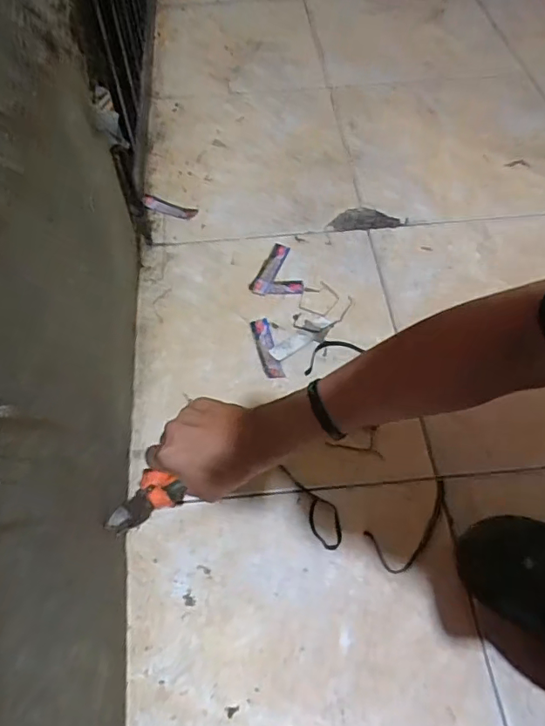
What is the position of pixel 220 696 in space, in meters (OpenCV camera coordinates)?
(-0.048, 0.307, 0.490)

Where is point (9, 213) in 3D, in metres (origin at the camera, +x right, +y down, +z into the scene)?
(-0.167, -0.095, 0.329)

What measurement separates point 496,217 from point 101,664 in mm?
781

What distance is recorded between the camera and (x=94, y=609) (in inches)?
17.25

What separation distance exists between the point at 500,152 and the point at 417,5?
604mm

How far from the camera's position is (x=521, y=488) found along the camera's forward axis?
1.923 feet

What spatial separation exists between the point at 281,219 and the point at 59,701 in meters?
0.668

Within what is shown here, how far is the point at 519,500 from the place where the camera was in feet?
1.893

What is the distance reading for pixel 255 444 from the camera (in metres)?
0.493

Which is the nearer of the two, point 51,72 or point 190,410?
point 51,72

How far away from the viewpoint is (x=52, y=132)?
0.412 metres

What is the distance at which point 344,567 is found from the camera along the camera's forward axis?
547 mm

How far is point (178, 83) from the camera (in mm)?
1019

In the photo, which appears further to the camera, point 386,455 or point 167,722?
point 386,455

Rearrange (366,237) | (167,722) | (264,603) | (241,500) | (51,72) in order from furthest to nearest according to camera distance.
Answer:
1. (366,237)
2. (241,500)
3. (264,603)
4. (167,722)
5. (51,72)

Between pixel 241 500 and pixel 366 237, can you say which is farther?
pixel 366 237

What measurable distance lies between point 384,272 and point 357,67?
1.793 feet

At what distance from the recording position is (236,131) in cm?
94.8

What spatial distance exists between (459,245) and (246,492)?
1.564 feet

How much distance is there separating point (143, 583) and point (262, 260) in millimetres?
456

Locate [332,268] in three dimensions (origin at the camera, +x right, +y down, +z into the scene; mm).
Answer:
(87, -137, 759)

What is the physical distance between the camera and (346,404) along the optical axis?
445 mm

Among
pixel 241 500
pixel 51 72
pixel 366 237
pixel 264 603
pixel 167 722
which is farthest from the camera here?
pixel 366 237
